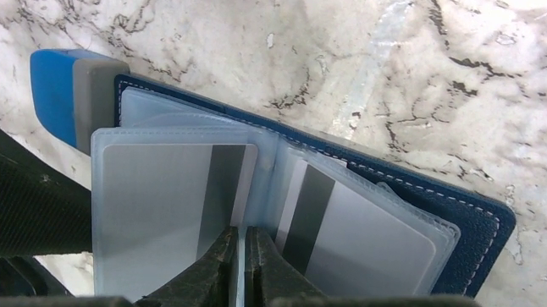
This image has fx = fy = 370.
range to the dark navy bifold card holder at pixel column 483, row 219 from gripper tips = 84 millimetres
